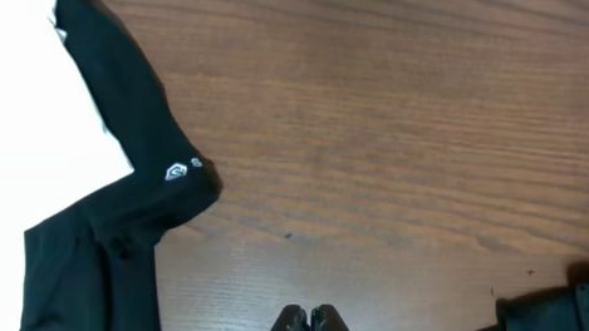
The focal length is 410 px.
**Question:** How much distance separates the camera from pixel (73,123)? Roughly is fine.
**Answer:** 34 centimeters

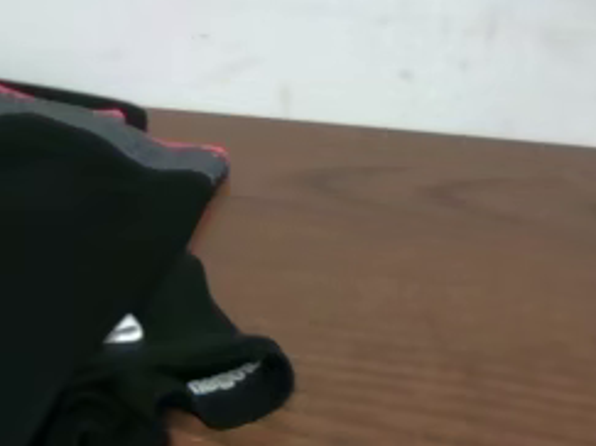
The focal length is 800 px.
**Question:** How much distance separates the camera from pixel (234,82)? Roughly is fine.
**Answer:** 61 centimeters

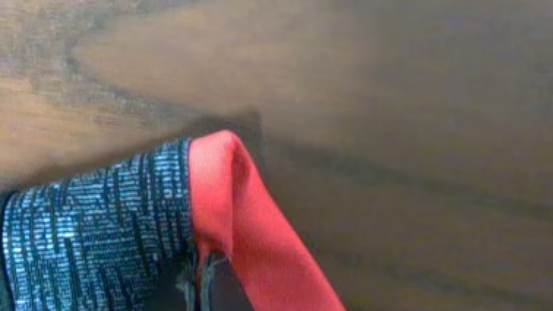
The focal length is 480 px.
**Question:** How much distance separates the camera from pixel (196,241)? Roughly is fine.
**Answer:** 10 centimeters

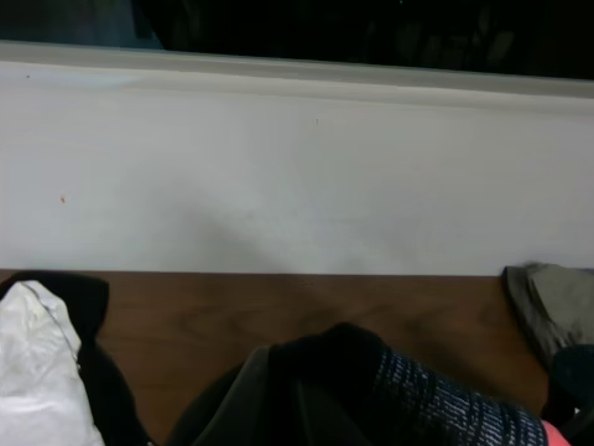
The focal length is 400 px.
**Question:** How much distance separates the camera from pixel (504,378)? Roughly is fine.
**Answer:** 65 centimeters

